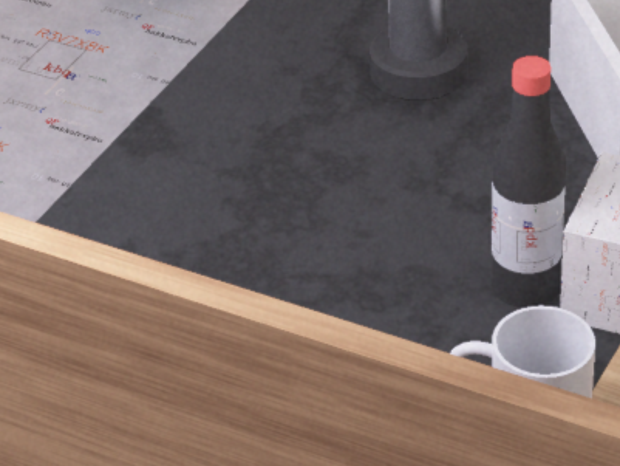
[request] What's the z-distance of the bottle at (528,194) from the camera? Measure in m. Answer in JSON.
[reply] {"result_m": 1.50}
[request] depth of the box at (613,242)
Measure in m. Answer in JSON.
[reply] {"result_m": 1.49}
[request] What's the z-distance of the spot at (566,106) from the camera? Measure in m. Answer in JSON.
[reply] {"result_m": 1.80}
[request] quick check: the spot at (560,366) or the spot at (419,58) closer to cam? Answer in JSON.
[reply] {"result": "spot at (560,366)"}
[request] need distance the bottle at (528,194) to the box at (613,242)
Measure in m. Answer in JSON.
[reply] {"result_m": 0.08}
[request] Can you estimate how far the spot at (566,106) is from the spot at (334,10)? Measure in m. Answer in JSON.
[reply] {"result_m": 0.29}
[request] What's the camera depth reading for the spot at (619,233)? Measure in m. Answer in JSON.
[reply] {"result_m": 1.50}
